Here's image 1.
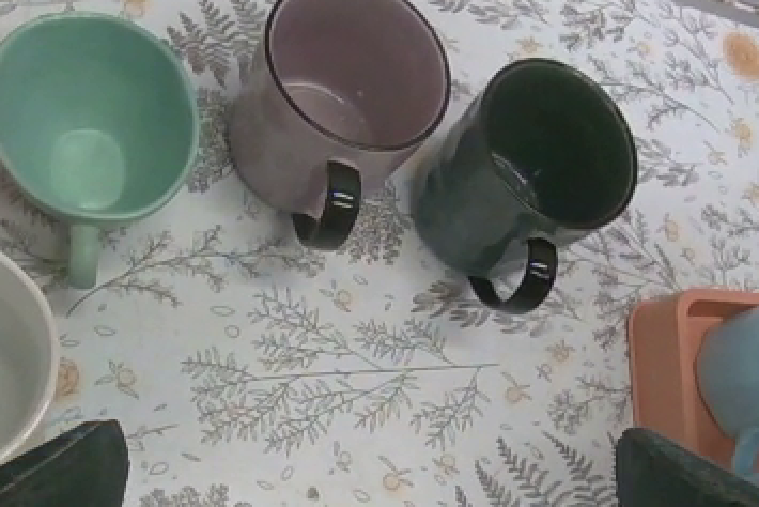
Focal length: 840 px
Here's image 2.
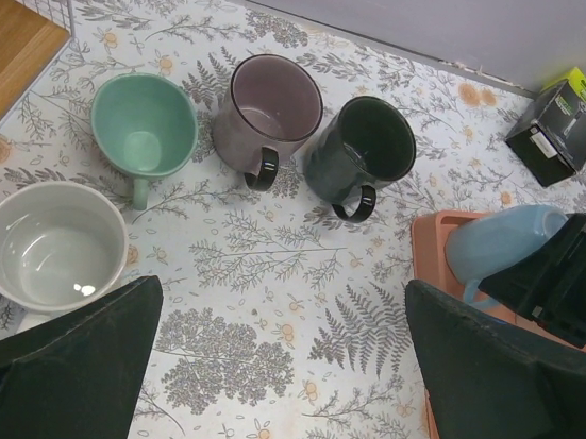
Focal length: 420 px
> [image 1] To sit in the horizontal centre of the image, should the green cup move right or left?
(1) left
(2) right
(2) right
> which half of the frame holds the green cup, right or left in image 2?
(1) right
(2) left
(2) left
